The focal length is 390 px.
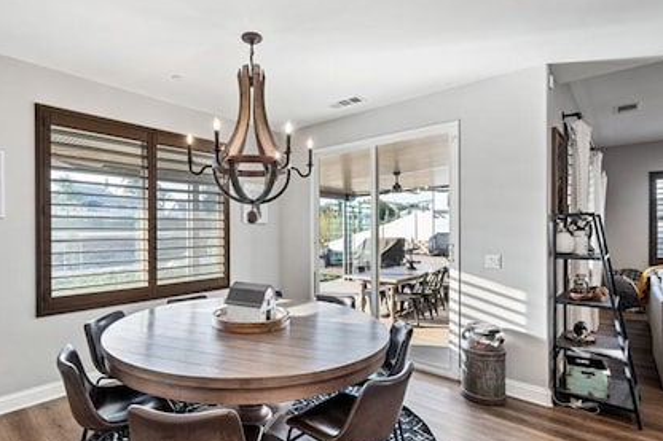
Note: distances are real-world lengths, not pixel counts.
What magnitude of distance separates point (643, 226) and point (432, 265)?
5.33 meters

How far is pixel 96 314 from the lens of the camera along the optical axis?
11.1 ft

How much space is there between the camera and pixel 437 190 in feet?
13.2

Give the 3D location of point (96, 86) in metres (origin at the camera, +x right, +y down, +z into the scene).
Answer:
(-2.16, -1.22, 3.45)

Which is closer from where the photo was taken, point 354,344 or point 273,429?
point 354,344

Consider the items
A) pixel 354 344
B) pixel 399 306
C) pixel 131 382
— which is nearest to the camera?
pixel 131 382

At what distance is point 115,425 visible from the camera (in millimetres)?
1737

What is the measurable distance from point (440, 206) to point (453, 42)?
5.15ft

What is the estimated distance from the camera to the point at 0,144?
2841 millimetres

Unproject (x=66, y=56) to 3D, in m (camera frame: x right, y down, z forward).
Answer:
(-2.09, -1.28, 2.95)

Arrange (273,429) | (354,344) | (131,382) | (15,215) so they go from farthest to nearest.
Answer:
(15,215) > (273,429) > (354,344) > (131,382)

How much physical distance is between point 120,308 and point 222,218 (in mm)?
1500

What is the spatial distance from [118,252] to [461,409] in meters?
3.29

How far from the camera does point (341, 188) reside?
4.86m

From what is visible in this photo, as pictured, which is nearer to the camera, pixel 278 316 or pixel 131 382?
pixel 131 382

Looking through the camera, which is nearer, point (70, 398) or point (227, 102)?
point (70, 398)

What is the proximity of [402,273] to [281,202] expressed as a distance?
1.93 metres

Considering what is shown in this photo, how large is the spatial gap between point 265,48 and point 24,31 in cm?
163

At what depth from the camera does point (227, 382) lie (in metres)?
1.54

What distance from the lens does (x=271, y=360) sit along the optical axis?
1753 millimetres

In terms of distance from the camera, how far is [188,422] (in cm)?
131

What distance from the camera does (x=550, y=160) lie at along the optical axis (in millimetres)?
3507

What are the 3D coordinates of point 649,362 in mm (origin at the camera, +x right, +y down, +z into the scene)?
(3268, 1482, 4325)
